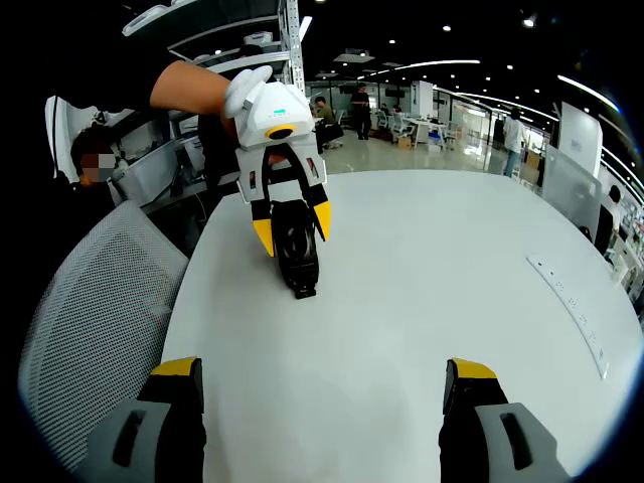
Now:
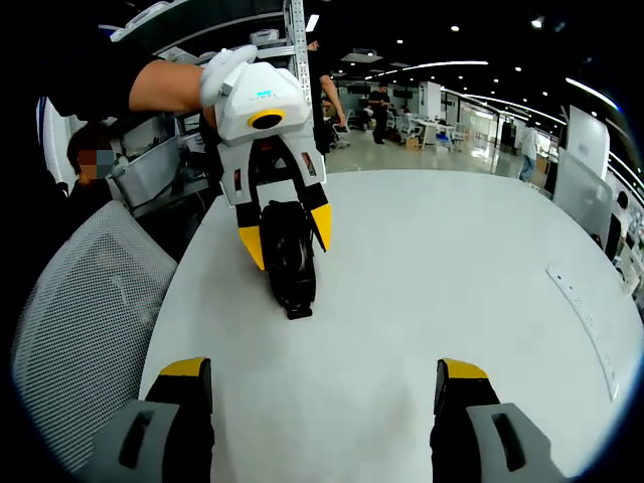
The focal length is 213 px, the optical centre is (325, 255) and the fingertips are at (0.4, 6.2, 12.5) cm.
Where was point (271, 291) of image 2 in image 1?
[280, 275]
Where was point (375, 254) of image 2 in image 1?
[370, 247]
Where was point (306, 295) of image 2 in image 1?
[311, 277]
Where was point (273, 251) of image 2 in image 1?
[283, 238]
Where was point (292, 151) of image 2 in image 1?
[298, 156]
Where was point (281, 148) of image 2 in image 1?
[289, 154]
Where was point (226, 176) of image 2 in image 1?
[243, 176]
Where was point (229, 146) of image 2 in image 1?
[246, 151]
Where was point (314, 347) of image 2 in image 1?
[315, 338]
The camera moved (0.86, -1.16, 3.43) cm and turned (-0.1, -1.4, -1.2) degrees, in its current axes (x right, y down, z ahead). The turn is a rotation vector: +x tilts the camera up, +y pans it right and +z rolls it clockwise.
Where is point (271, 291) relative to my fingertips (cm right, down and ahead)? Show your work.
Same point in image 1: (280, 275)
Lens distortion: too large to triangulate
Depth ≈ 23.0 cm
Right of the camera ≈ -6.0 cm
Down from the camera ≈ 4.0 cm
Offset = (right, down, depth) - fingertips = (-6.0, 4.0, 23.0) - (0.4, 6.2, 12.5) = (-6.4, -2.2, 10.5) cm
Between the fingers? no
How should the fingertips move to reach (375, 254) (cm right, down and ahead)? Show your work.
Same point in image 1: (370, 247)
Lens distortion: small
Corrected for the turn = (370, 247) rotated by (0.1, 1.4, 1.2) degrees = (376, 248)
Shift in y = 248 - 254 = -6 px, too small to triangulate
Depth ≈ 26.0 cm
Right of the camera ≈ 6.3 cm
Down from the camera ≈ -0.2 cm
Offset = (right, down, depth) - fingertips = (6.3, -0.2, 26.0) - (0.4, 6.2, 12.5) = (5.9, -6.4, 13.5) cm
Between the fingers? no
